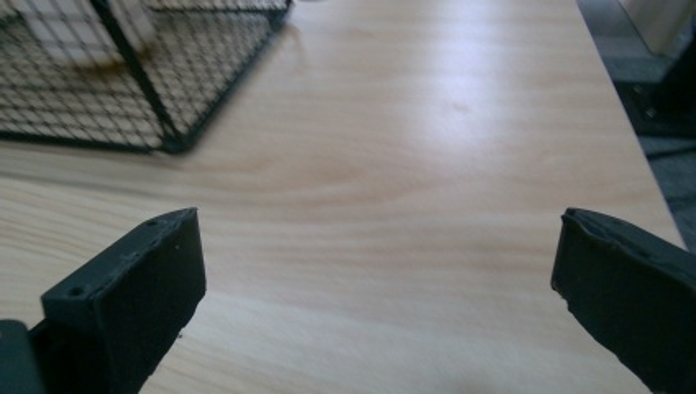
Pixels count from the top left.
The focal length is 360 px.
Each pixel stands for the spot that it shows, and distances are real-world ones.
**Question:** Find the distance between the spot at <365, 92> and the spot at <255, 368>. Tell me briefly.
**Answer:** approx 18.2 cm

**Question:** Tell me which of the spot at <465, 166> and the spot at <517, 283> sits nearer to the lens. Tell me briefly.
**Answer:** The spot at <517, 283> is closer.

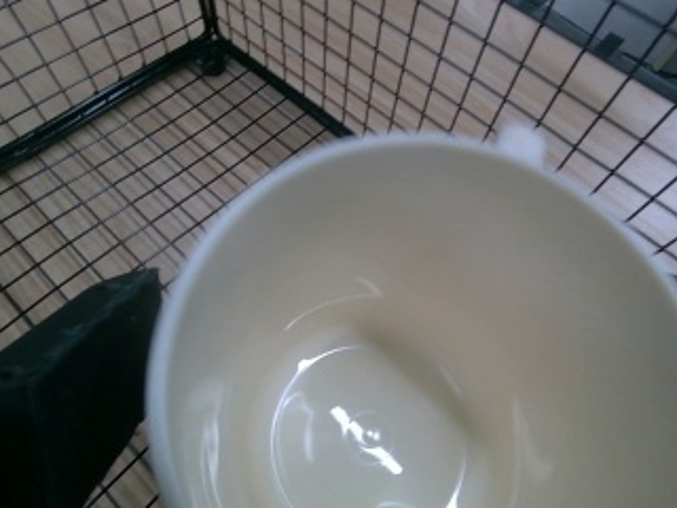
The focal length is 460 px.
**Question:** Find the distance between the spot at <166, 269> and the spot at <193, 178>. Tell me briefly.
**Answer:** approx 4.3 cm

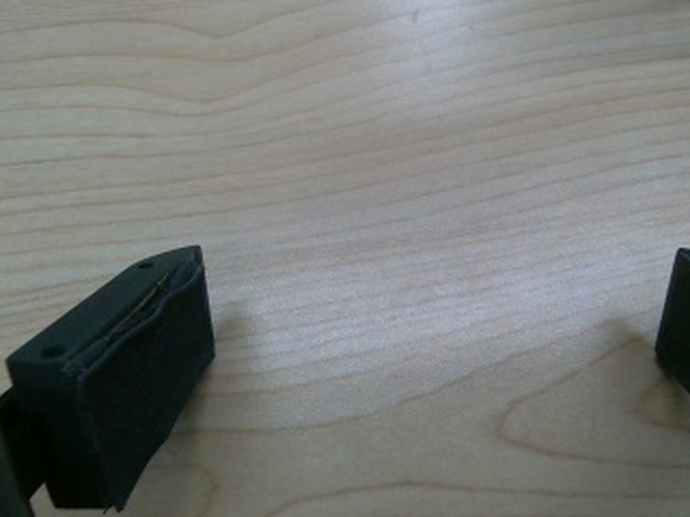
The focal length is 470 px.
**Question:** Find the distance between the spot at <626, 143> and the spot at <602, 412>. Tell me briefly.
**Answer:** approx 7.1 cm

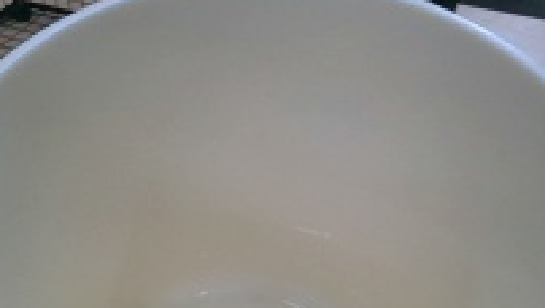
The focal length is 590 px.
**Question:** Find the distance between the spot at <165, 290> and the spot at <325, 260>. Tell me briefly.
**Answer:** approx 3.6 cm

